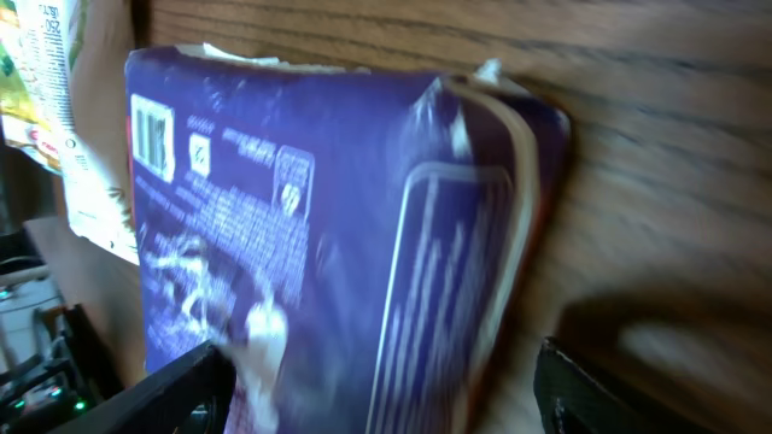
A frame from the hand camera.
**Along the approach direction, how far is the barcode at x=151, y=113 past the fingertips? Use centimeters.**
3.7 centimeters ahead.

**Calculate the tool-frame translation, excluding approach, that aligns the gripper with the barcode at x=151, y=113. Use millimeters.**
The in-plane displacement from the gripper axis to the barcode at x=151, y=113 amounts to 64 millimeters to the left and 52 millimeters up.

